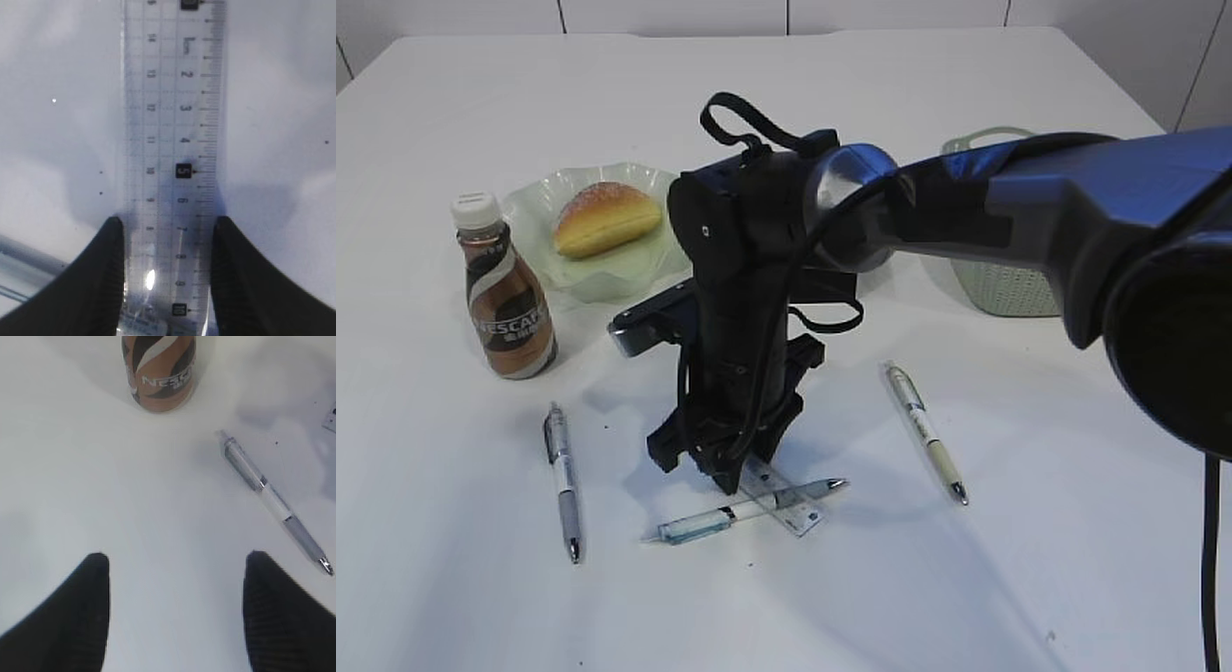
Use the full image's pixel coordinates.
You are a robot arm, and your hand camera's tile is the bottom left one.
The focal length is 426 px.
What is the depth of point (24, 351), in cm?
40.9
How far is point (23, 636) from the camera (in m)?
0.077
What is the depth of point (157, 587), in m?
0.343
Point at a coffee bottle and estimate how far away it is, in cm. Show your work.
Location: (159, 350)
Opposite edges: (122, 344), (195, 344)
Apparent size = 195 - 122 = 73 px
Actual size ≈ 5.4 cm
Depth = focal length × actual size / apparent size = 426 × 5.4 / 73 = 31.5 cm
